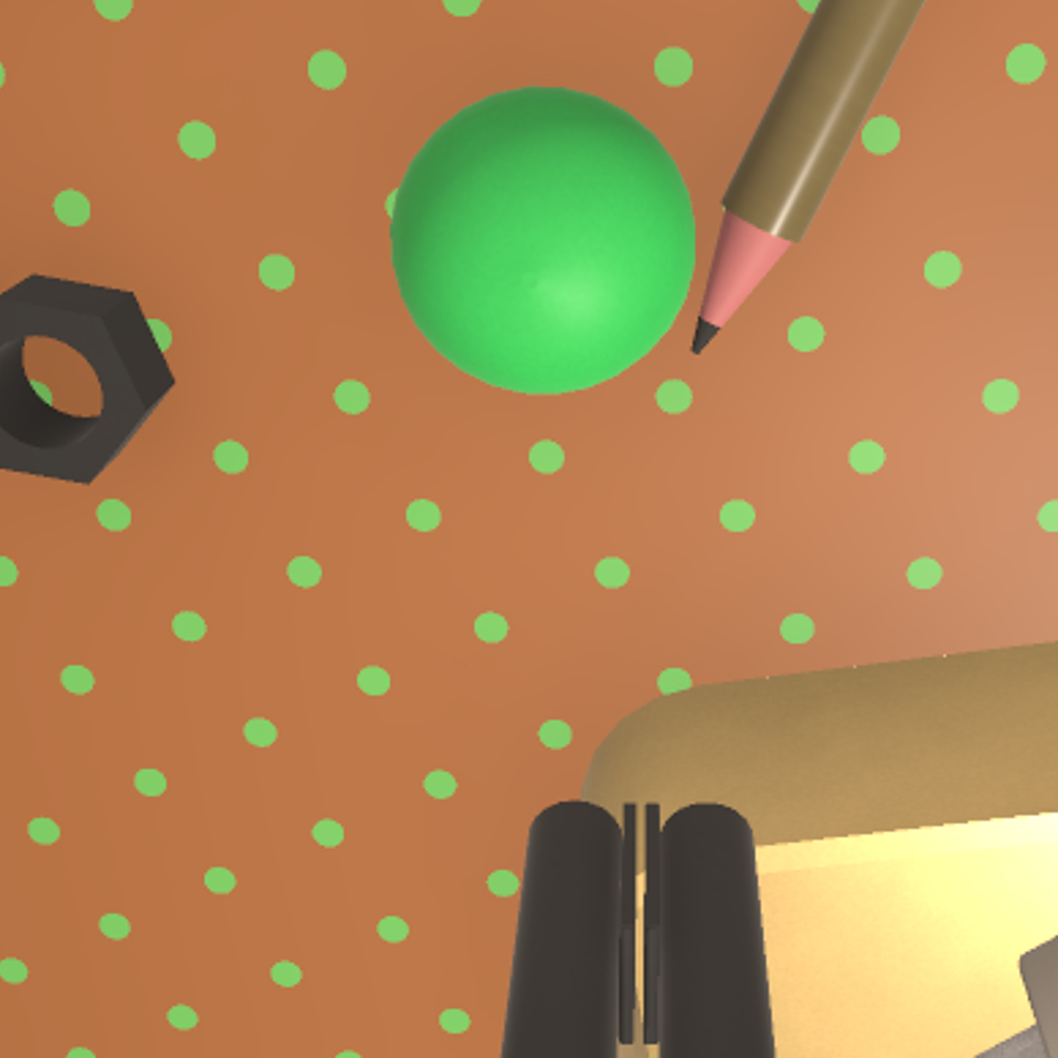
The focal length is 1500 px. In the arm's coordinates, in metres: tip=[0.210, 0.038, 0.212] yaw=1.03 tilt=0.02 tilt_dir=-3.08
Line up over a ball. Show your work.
Ball: at (543, 241)
Where the gripper would land: (656, 392)
Error right in the image ≈ -0.013 m
Error up in the image ≈ 0.033 m
Image right, in the arm's axes = (cos(yaw), sin(yaw)) = (cos(1.03), sin(1.03)) = (0.515, 0.857)
Image up, in the arm's axes = (-sin(yaw), cos(yaw)) = (-0.857, 0.515)
Move = error right × image right + error up × image up = -0.013 × (0.515, 0.857) + 0.033 × (-0.857, 0.515) = (-0.035, 0.006) m
Goal = tip + move = (0.210, 0.038) + (-0.035, 0.006) = (0.175, 0.044) m
Distance to move = √((-0.035)² + 0.006²) = 0.036 m
Already lined up (within 0.02 m)? 0.036 ≥ 0.02, so no
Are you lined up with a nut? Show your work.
Nut: at (23, 413)
Where the gripper would land: (656, 392)
Error right in the image ≈ -0.094 m
Error up in the image ≈ -0.001 m
Image right, in the arm's axes = (cos(yaw), sin(yaw)) = (cos(1.03), sin(1.03)) = (0.515, 0.857)
Image up, in the arm's axes = (-sin(yaw), cos(yaw)) = (-0.857, 0.515)
Move = error right × image right + error up × image up = -0.094 × (0.515, 0.857) + (-0.001) × (-0.857, 0.515) = (-0.048, -0.081) m
Goal = tip + move = (0.210, 0.038) + (-0.048, -0.081) = (0.162, -0.043) m
Distance to move = √((-0.048)² + (-0.081)²) = 0.094 m
Lined up (within 0.02 m)? 0.094 ≥ 0.02, so no
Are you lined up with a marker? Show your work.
Marker: at (865, 14)
Where the gripper would land: (656, 392)
Error right in the image ≈ 0.027 m
Error up in the image ≈ 0.057 m
Image right, in the arm's axes = (cos(yaw), sin(yaw)) = (cos(1.03), sin(1.03)) = (0.515, 0.857)
Image up, in the arm's axes = (-sin(yaw), cos(yaw)) = (-0.857, 0.515)
Move = error right × image right + error up × image up = 0.027 × (0.515, 0.857) + 0.057 × (-0.857, 0.515) = (-0.035, 0.052) m
Goal = tip + move = (0.210, 0.038) + (-0.035, 0.052) = (0.175, 0.090) m
Distance to move = √((-0.035)² + 0.052²) = 0.063 m
Lined up (within 0.02 m)? 0.063 ≥ 0.02, so no
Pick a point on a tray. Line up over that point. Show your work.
Tray: at (1048, 778)
Where the gripper would land: (656, 392)
Error right in the image ≈ 0.054 m
Error up in the image ≈ -0.041 m
Image right, in the arm's axes = (cos(yaw), sin(yaw)) = (cos(1.03), sin(1.03)) = (0.515, 0.857)
Image up, in the arm's axes = (-sin(yaw), cos(yaw)) = (-0.857, 0.515)
Move = error right × image right + error up × image up = 0.054 × (0.515, 0.857) + (-0.041) × (-0.857, 0.515) = (0.063, 0.025) m
Goal = tip + move = (0.210, 0.038) + (0.063, 0.025) = (0.273, 0.063) m
Distance to move = √(0.063² + 0.025²) = 0.068 m
Already lined up (within 0.02 m)? 0.068 ≥ 0.02, so no
